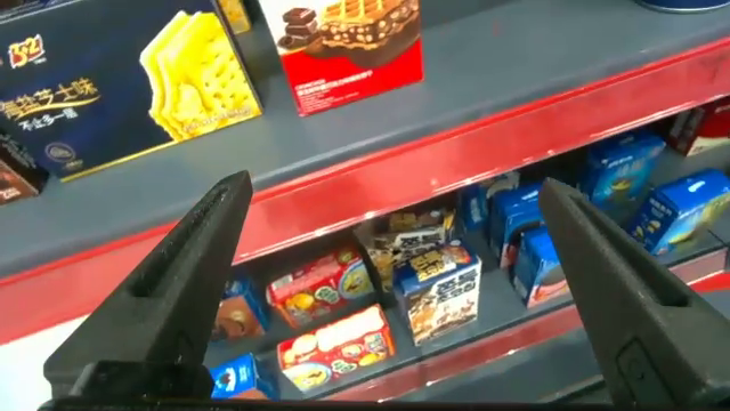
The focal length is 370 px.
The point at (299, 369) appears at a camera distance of 52.6 centimetres.
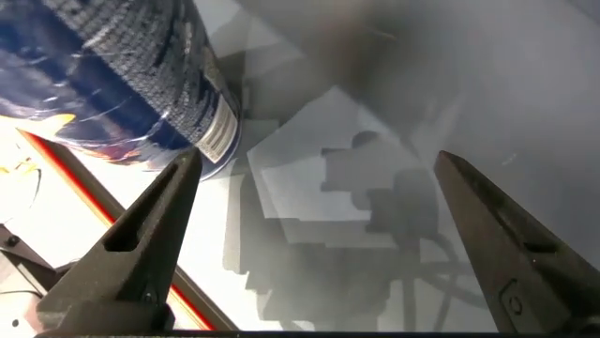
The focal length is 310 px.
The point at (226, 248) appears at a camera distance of 17.6 centimetres.
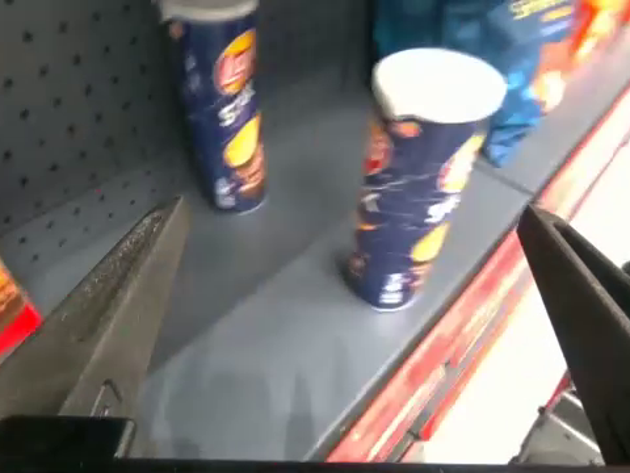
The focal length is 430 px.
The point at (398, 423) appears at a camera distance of 36.0 centimetres.
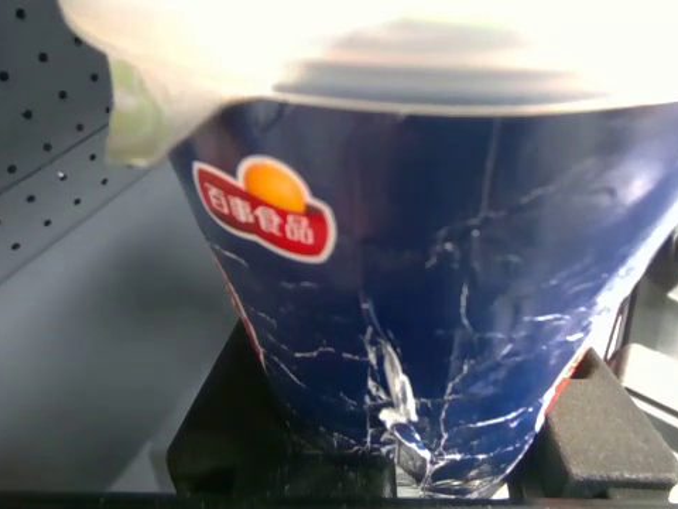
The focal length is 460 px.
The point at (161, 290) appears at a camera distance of 32.5 centimetres.
